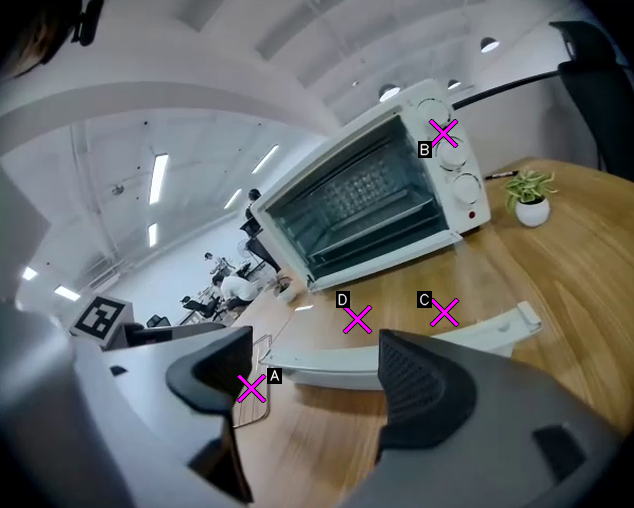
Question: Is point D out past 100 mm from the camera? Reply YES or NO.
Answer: YES.

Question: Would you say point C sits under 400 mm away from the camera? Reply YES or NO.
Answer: YES.

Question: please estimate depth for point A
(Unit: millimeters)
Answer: Roughly 233 mm.

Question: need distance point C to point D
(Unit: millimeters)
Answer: Roughly 133 mm.

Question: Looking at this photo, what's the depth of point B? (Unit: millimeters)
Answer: Roughly 163 mm.

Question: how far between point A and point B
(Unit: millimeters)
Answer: Roughly 528 mm.

